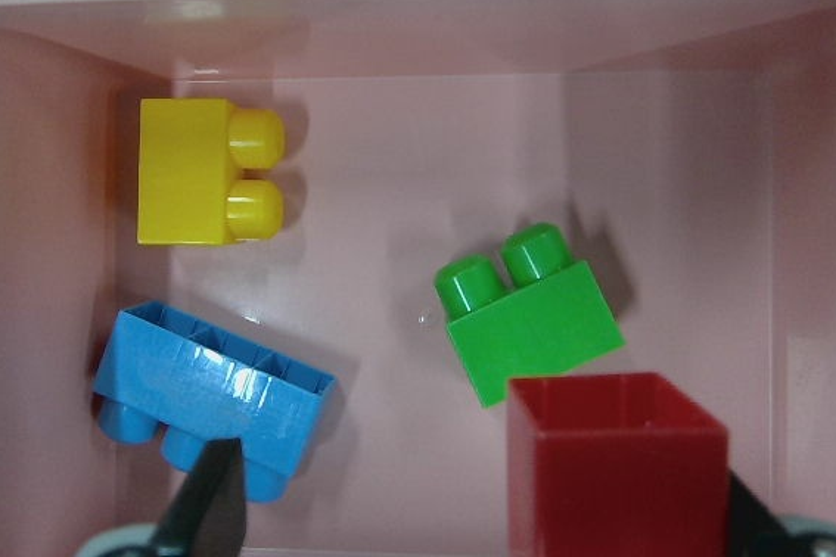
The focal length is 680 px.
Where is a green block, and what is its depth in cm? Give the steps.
Pixel: (544, 327)
Edges: (452, 343), (593, 278)
Span in the image = √((593 − 452)² + (343 − 278)²) = 155 px
Real span ≈ 6.2 cm
Depth = focal length × real span ÷ span in the image = 680 × 6.2 ÷ 155 = 27.2 cm
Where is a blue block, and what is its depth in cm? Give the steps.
Pixel: (174, 372)
Edges: (103, 357), (306, 444)
Span in the image = √((306 − 103)² + (444 − 357)²) = 221 px
Real span ≈ 9.4 cm
Depth = focal length × real span ÷ span in the image = 680 × 9.4 ÷ 221 = 28.9 cm
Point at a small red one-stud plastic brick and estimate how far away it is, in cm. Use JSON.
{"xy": [617, 460], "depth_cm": 12.6}
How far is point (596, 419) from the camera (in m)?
0.148
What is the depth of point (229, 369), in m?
0.283
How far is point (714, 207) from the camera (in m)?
0.300
